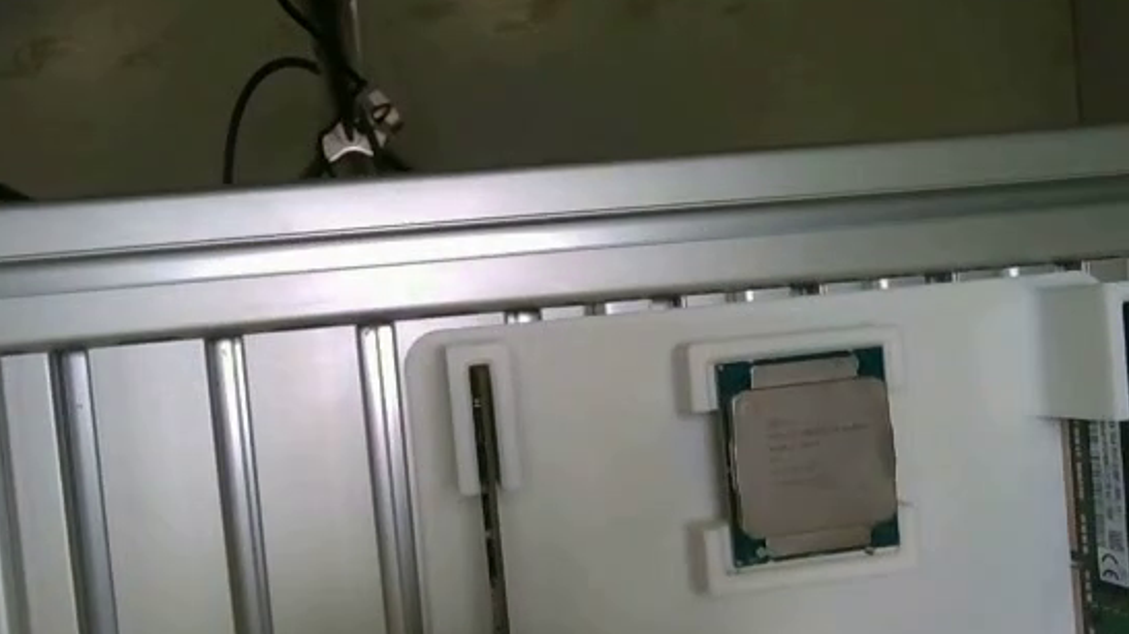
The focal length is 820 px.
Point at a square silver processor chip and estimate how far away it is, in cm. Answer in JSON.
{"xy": [814, 438], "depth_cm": 20.3}
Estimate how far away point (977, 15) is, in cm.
113.1
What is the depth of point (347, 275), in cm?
21.4
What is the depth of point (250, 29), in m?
1.036
